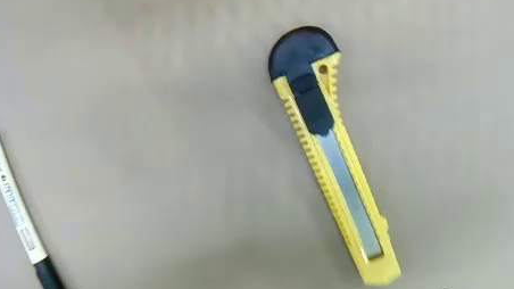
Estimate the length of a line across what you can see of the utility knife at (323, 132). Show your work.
Physical size ≈ 14.5 cm
Opposite edges: (294, 28), (366, 284)
Size in pixels = √((366 − 294)² + (284 − 28)²) = 266 px
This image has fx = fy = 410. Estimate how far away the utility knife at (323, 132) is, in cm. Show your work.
Distance = focal length × physical size / size in pixels = 410 × 14.5 / 266 = 22.3 cm
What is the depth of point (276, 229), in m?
0.229
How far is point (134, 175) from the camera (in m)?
0.221
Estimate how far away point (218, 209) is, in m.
0.226
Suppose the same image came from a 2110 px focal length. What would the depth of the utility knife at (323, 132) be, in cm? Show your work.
Distance = focal length × physical size / size in pixels = 2110 × 14.5 / 266 = 115.0 cm
